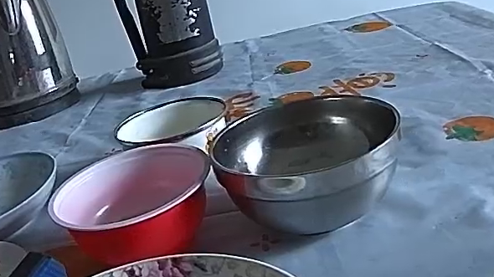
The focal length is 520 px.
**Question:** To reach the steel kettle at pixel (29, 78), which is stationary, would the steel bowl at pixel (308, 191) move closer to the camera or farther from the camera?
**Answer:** farther

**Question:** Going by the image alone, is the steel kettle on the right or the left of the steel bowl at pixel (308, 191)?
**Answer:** left

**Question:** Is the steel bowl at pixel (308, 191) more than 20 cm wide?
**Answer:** no

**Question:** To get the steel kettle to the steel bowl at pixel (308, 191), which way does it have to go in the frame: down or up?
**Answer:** down

